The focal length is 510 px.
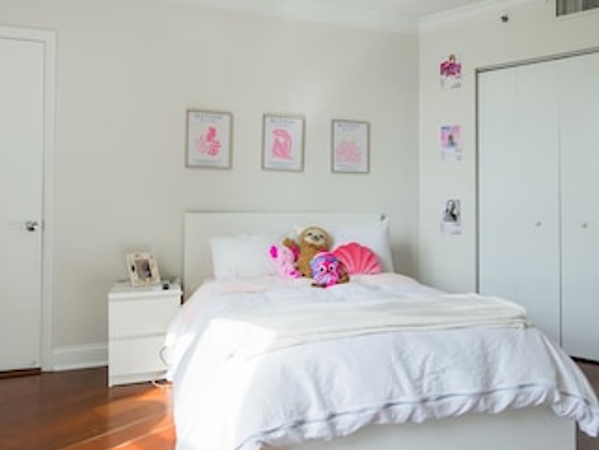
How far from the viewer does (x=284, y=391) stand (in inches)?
63.5

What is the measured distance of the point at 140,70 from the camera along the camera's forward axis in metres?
3.54

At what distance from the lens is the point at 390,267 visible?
141 inches

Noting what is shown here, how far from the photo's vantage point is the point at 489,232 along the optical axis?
153 inches

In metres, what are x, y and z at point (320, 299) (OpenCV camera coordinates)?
(0.10, 0.36, 2.44)

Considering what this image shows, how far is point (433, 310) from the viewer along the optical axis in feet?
6.77

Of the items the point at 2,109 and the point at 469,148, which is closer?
the point at 2,109

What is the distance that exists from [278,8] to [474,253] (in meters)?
2.36

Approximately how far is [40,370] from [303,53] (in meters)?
2.85

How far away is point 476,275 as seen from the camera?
13.0ft

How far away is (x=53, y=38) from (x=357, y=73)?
214 centimetres

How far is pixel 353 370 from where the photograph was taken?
5.59 feet

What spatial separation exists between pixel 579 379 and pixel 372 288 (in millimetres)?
1127

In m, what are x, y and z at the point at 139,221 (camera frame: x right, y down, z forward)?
(-1.08, -0.02, 3.52)

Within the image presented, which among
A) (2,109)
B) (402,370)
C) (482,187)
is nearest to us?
(402,370)

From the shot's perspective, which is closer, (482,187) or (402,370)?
(402,370)

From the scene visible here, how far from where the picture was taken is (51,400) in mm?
2785

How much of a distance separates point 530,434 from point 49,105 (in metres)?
3.26

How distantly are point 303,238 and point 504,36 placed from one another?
2.14m

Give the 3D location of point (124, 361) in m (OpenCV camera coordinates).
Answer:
(-1.03, 0.81, 3.05)

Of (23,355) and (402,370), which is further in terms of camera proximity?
(23,355)

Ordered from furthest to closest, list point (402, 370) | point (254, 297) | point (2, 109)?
1. point (2, 109)
2. point (254, 297)
3. point (402, 370)

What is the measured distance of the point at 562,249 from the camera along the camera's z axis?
355 cm
